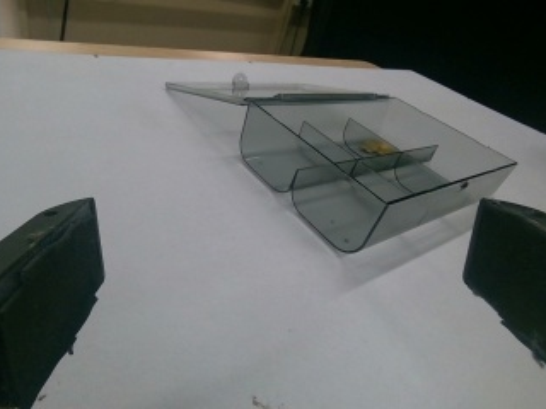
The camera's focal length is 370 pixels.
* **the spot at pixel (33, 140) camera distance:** 23 cm
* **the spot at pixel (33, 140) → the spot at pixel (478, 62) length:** 108 cm
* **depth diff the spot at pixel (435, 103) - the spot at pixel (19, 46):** 21 cm
